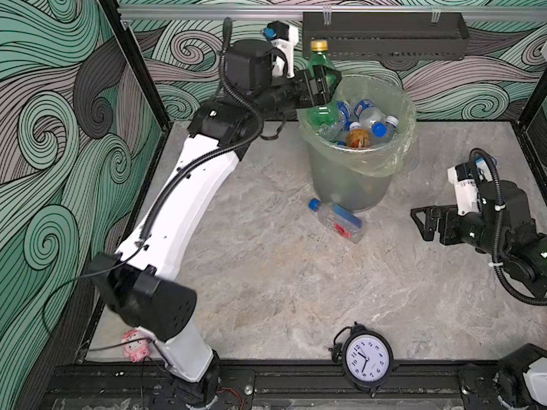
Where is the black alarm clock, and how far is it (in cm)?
(367, 358), 76.5 cm
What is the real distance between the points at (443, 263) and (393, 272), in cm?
12.4
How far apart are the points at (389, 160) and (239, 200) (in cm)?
45.4
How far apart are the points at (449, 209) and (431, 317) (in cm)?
32.0
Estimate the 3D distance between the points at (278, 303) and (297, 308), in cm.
4.5
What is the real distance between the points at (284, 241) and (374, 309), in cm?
27.5
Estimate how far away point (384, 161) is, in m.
0.817
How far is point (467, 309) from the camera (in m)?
0.856
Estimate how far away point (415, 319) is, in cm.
84.4
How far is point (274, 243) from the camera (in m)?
0.963
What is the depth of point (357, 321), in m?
0.838
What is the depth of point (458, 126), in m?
1.226
